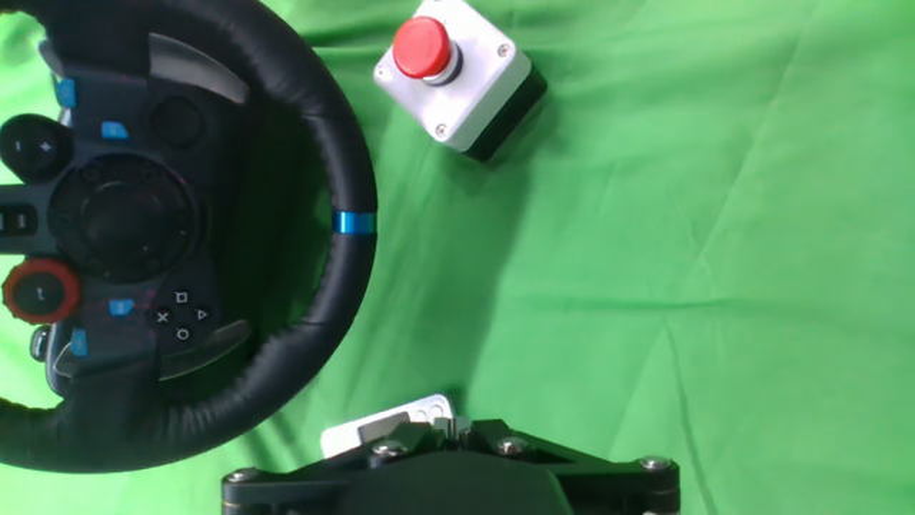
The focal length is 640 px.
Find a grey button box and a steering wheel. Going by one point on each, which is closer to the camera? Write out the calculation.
Grey button box: pixel (461, 75), depth ≈ 38.3 cm
Steering wheel: pixel (129, 215), depth ≈ 34.8 cm
Comparison: 34.8 < 38.3
Closer to the camera: steering wheel
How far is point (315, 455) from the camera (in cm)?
48.2
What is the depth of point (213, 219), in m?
0.381
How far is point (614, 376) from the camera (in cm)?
40.0
